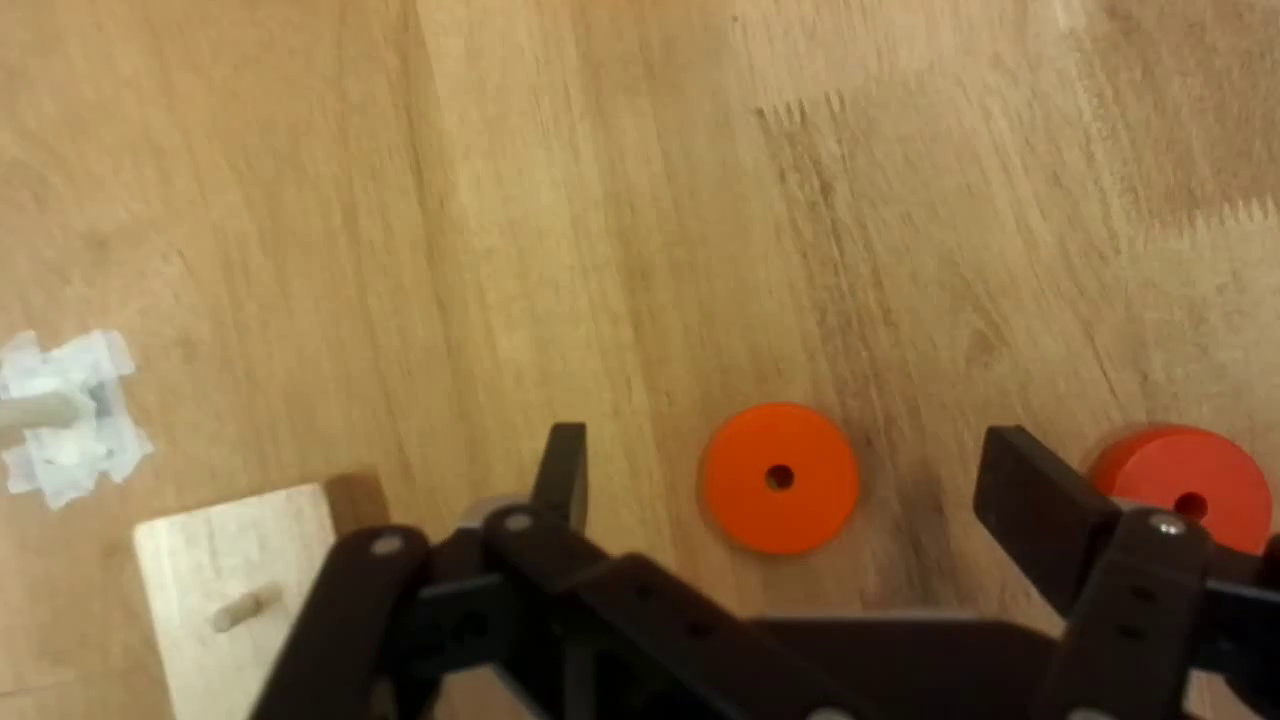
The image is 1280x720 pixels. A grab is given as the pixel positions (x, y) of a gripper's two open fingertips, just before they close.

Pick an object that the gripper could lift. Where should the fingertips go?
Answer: [[676, 532], [882, 417]]

